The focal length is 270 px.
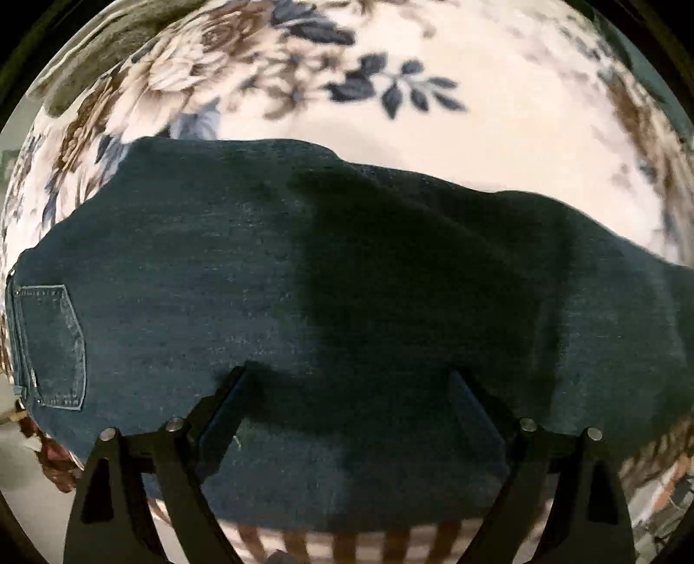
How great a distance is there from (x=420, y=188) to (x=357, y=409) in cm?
9.3

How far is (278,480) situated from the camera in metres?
0.105

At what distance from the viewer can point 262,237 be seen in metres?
0.101

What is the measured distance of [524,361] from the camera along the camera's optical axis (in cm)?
9.8

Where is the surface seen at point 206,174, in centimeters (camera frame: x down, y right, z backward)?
(-5.5, -6.5, -10.0)

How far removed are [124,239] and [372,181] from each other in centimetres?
13.1

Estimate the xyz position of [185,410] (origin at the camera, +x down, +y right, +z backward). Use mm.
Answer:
(57, -81, -104)

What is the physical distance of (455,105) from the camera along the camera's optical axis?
0.323 ft

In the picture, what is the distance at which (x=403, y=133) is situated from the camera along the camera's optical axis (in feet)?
0.331

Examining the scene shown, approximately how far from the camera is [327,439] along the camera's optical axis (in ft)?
0.341

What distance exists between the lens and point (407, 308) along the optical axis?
99mm

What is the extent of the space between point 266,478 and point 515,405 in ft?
0.411

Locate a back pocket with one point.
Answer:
(52, 347)

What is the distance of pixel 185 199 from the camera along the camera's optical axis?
0.333 feet

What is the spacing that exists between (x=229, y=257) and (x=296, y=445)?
8.7 centimetres

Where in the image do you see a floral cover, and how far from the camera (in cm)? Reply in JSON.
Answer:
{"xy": [434, 109], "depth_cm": 9.9}
